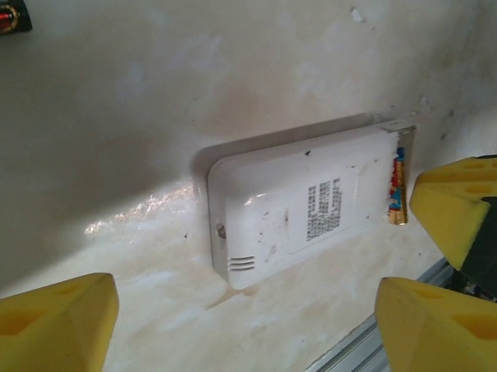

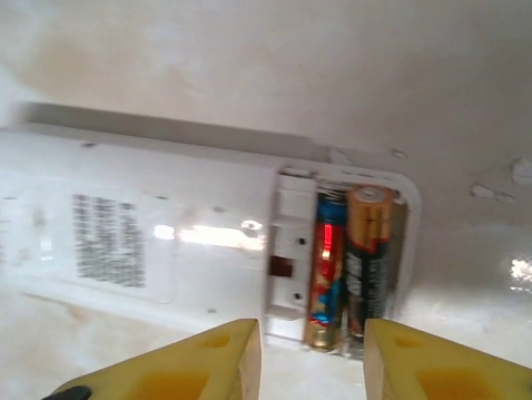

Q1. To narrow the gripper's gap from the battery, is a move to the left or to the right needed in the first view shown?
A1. left

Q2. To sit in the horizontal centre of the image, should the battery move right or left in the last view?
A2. left

